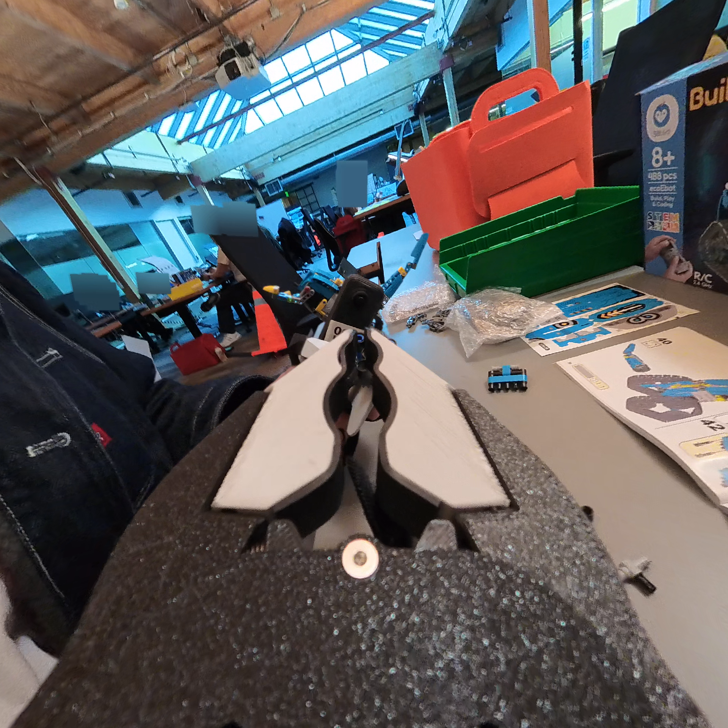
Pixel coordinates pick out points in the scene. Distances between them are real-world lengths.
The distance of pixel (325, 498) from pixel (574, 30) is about 316 cm.
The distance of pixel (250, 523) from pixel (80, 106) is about 629 cm.
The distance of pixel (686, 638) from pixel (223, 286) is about 394 cm.
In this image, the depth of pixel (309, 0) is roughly 365 cm.
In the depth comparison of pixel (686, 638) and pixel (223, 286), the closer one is pixel (686, 638).
